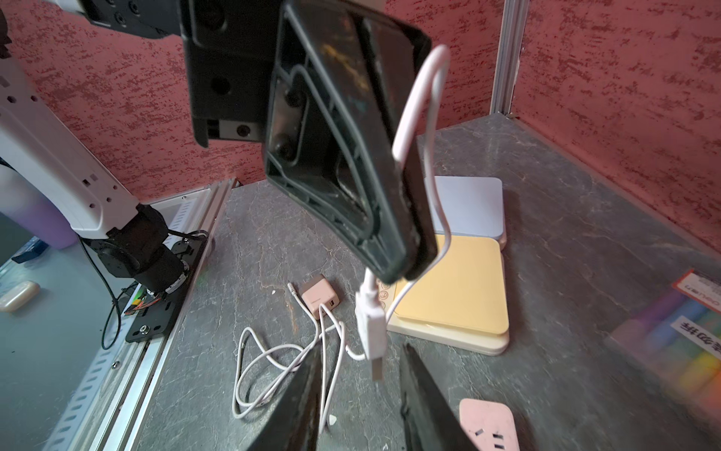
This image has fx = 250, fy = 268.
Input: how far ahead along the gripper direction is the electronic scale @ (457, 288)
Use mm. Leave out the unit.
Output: 176
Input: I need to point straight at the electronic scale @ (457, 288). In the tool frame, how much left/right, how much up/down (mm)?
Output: right 119 / down 115
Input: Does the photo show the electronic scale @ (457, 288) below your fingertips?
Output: no
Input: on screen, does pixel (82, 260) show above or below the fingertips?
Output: above
